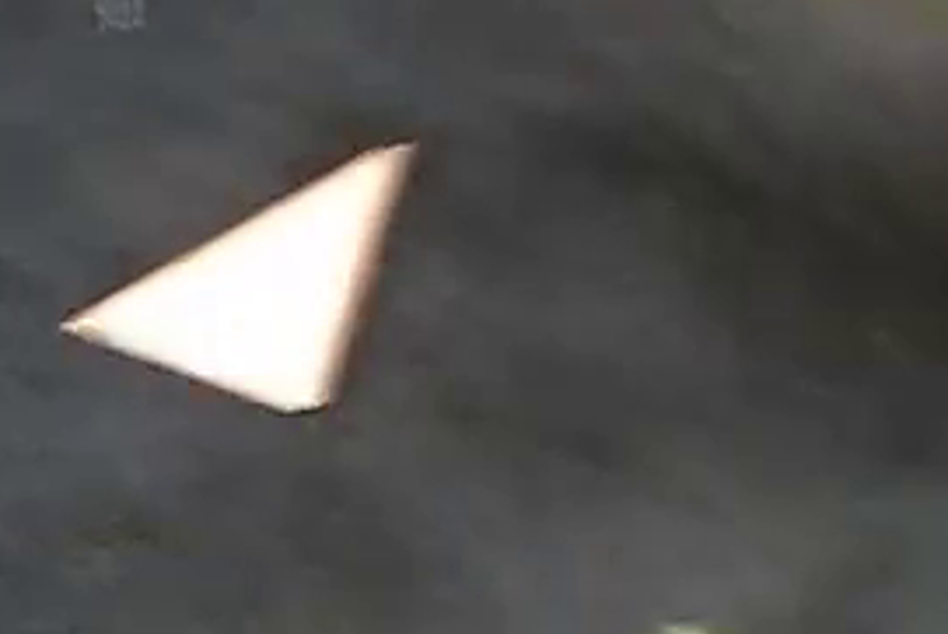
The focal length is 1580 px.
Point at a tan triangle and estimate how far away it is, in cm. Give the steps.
Pixel: (250, 292)
Edge pixels: (233, 229), (327, 397)
Span in the image = √((327 - 233)² + (397 - 229)²) = 193 px
Physical span ≈ 2.8 cm
Depth = focal length · physical span / span in the image = 1580 · 2.8 / 193 = 22.9 cm
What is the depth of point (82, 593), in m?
0.253
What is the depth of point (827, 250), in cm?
20.6
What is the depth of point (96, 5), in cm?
21.5
